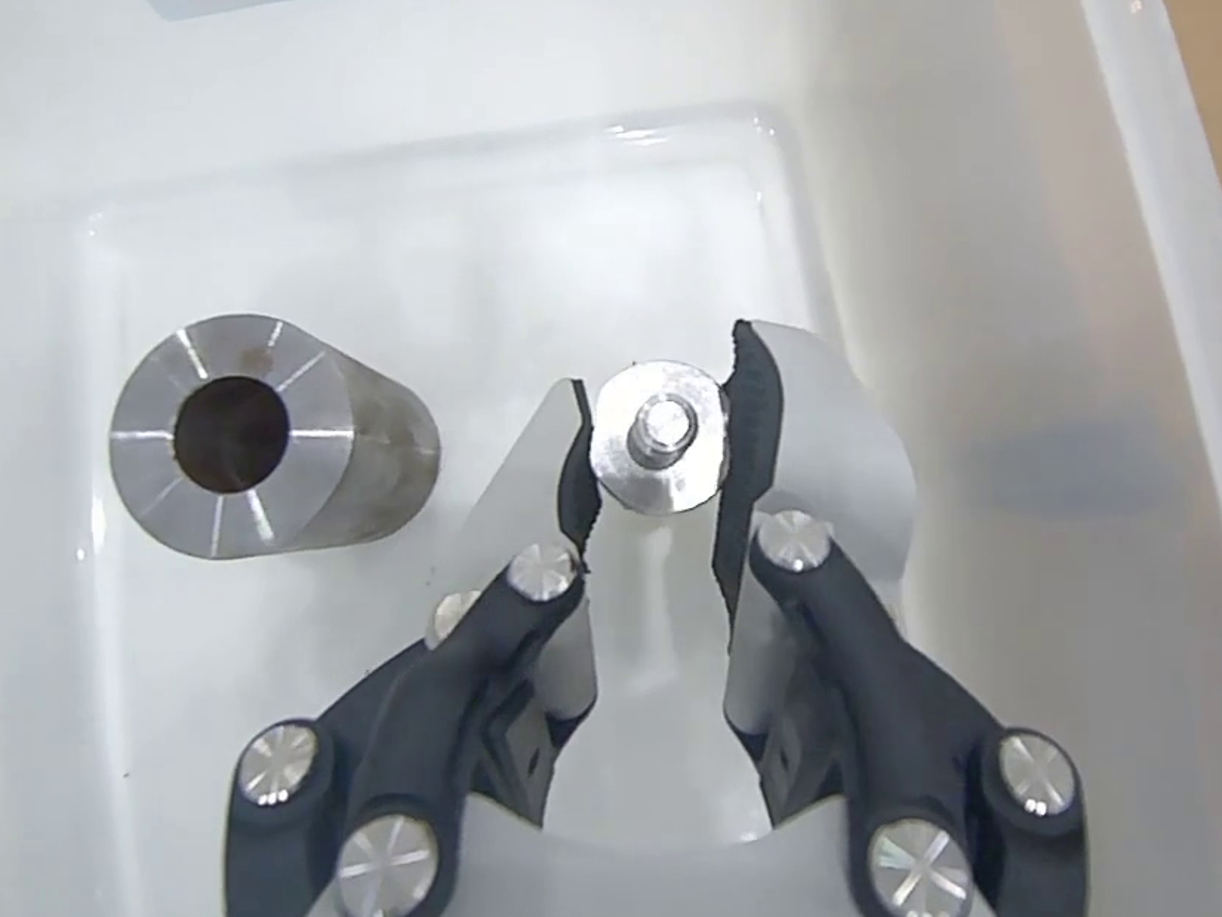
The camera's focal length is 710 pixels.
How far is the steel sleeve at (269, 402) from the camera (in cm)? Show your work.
Physical span ≈ 3.6 cm
Endpoints: (262, 316), (283, 552)
Apparent span = √((283 - 262)² + (552 - 316)²) = 237 px
Distance from the camera = focal length · physical span / apparent span = 710 · 3.6 / 237 = 10.8 cm
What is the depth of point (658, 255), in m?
0.17
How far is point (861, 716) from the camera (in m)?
0.07
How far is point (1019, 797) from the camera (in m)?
0.07
